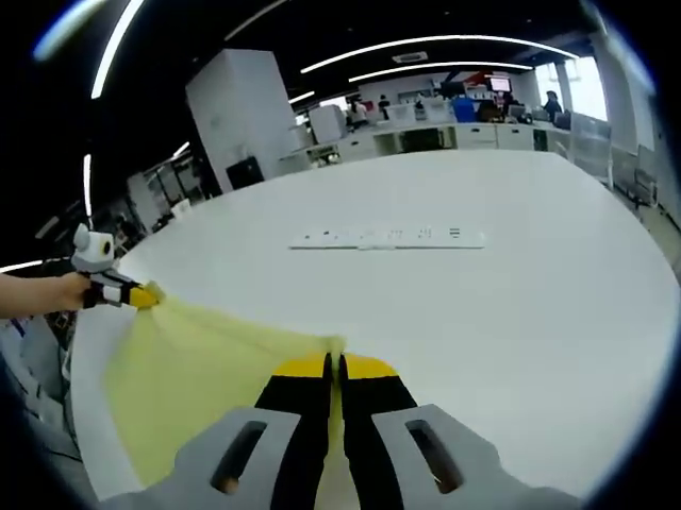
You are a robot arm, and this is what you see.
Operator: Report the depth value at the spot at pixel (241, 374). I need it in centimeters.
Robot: It's roughly 13.9 centimeters from the lens.
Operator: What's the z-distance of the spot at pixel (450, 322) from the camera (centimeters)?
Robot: The camera is 17.1 centimeters from the spot at pixel (450, 322).
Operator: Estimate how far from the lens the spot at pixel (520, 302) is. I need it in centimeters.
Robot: 15.4 centimeters from the camera.
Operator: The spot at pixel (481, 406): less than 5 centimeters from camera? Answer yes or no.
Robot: no
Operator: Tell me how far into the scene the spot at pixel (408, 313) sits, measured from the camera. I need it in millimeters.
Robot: Roughly 194 millimeters from the viewpoint.
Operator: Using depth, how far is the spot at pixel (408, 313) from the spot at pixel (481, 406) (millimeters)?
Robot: approx 109 millimeters
